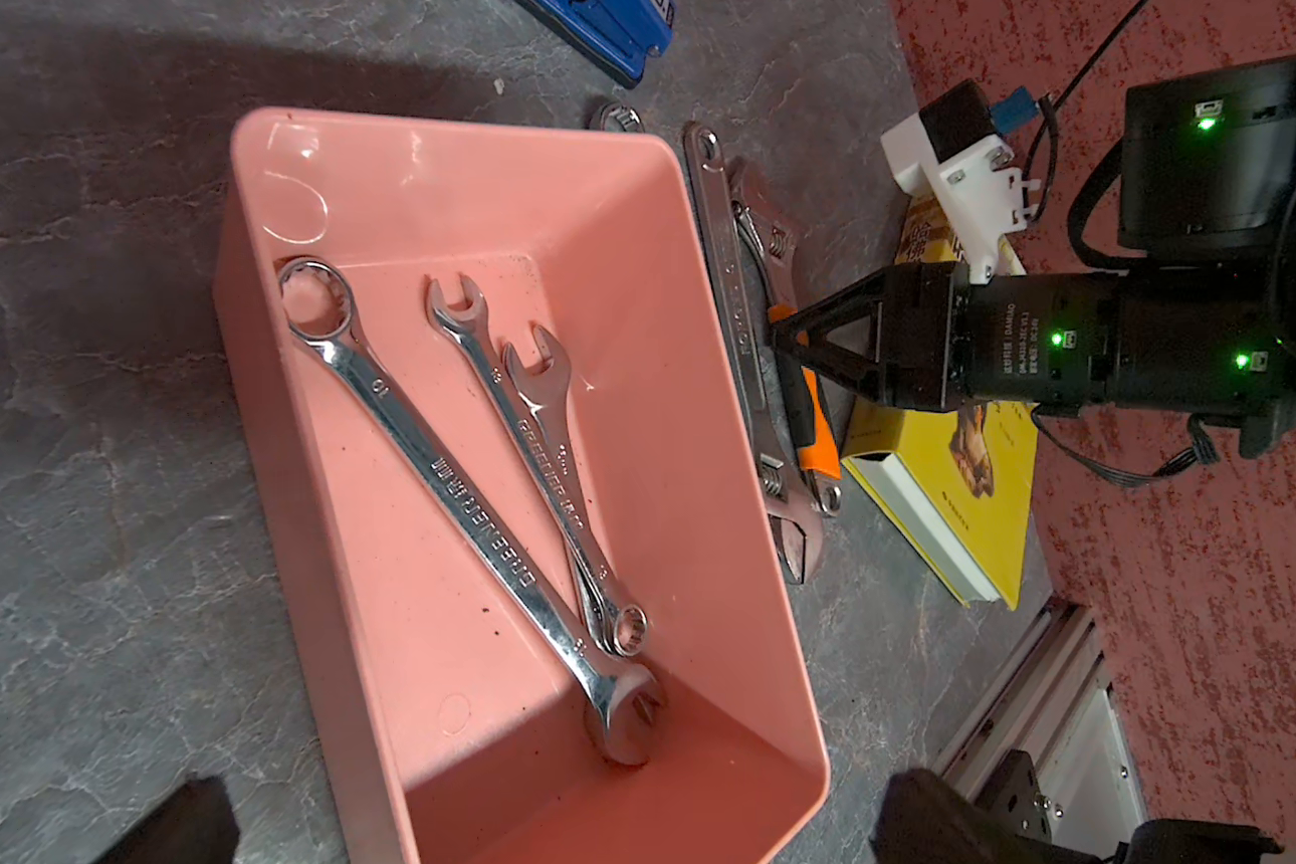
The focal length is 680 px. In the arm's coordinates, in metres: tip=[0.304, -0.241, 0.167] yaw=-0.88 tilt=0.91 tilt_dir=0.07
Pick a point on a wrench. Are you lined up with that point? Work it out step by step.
Wrench: pixel (621, 685)
Spot straight below the gripper: (365, 724)
Gap right in the image ≈ 0.136 m
Gap up in the image ≈ -0.010 m (measured in the arm's xy plane; from this camera angle, the point appears above the landing spot)
Image right, in the arm's axes = (cos(yaw), sin(yaw)) = (cos(-0.88), sin(-0.88)) = (0.637, -0.771)
Image up, in the arm's axes = (-sin(yaw), cos(yaw)) = (0.771, 0.637)
Move = gap right × image right + gap up × image up = 0.136 × (0.637, -0.771) + (-0.010) × (0.771, 0.637) = (0.079, -0.111) m
New position = tip + move = (0.304, -0.241) + (0.079, -0.111) = (0.383, -0.352) m
Length of the move = √(0.079² + (-0.111)²) = 0.136 m
Lined up (within 0.02 m)? 0.136 ≥ 0.02, so no
